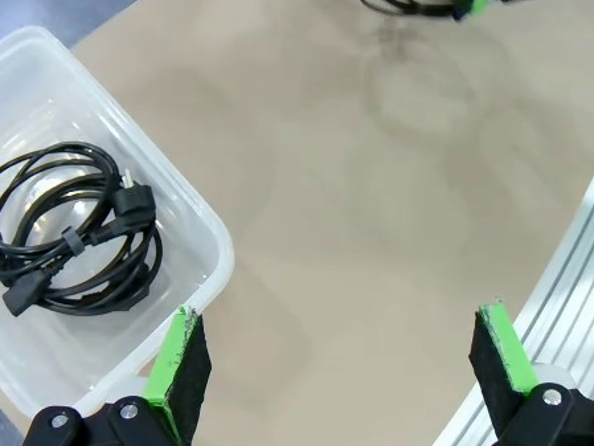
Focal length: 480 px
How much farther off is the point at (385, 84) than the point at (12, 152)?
0.084 metres
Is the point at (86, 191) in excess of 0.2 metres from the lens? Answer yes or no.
yes
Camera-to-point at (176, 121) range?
0.504 metres
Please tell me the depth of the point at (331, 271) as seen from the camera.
0.462 metres
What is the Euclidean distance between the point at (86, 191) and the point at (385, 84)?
0.356 metres
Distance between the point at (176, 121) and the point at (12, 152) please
0.192 metres
